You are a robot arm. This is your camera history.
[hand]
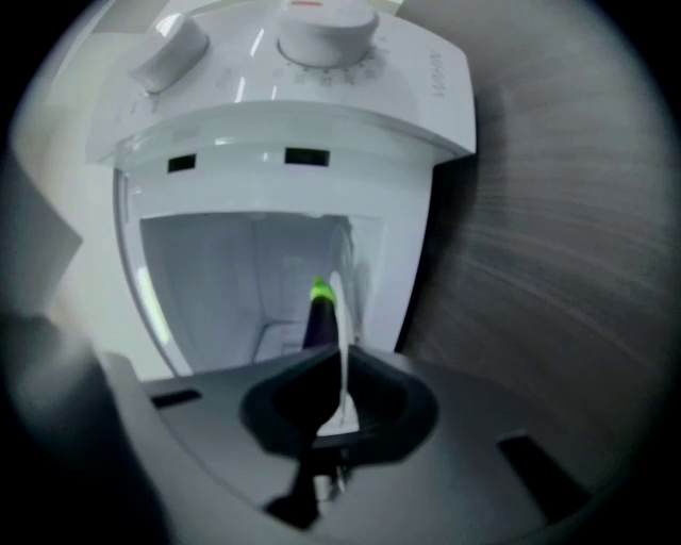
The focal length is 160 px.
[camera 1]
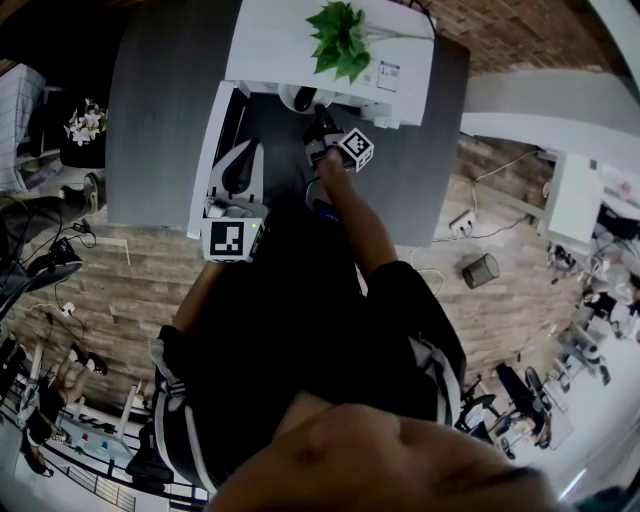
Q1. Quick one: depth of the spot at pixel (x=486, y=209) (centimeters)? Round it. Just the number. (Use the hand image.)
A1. 7

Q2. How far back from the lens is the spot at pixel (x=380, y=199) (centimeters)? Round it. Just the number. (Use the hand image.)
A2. 9

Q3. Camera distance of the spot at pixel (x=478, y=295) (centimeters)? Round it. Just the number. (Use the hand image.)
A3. 8

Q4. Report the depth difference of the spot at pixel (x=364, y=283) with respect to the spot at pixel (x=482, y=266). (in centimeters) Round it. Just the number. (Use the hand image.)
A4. 6

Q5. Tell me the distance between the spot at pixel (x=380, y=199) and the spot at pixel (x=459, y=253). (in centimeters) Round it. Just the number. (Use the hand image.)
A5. 6

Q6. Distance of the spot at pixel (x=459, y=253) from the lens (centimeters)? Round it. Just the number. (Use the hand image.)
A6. 9

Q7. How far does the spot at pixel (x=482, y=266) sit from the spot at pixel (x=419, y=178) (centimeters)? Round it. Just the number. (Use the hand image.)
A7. 7

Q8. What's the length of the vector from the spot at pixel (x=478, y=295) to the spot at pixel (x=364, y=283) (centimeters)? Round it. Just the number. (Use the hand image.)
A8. 9

